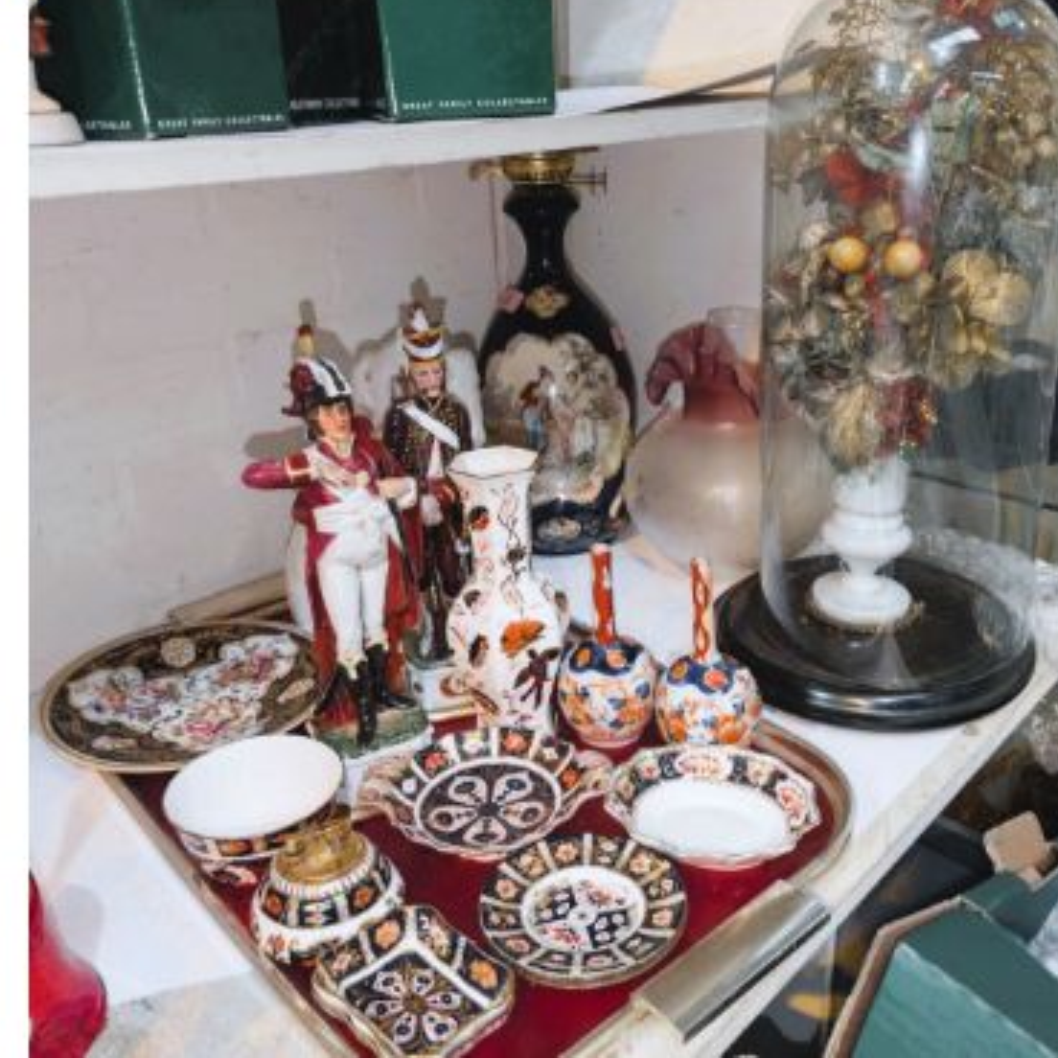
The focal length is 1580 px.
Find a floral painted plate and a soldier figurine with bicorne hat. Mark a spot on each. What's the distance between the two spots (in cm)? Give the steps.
Floral painted plate: pixel (179, 694), depth ≈ 117.0 cm
Soldier figurine with bicorne hat: pixel (349, 544), depth ≈ 105.8 cm
Gap across the image ≈ 18.1 cm
Depth gap = 117.0 - 105.8 = 11.2 cm
Total distance = √(gap across the image² + depth gap²) = √(18.1² + 11.2²) = 21.3 cm
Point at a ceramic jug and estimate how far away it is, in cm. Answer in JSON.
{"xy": [504, 596], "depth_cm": 110.1}
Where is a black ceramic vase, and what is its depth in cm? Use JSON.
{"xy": [559, 372], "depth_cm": 133.7}
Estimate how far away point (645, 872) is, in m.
0.983
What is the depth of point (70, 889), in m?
1.001
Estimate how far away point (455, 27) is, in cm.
100.0
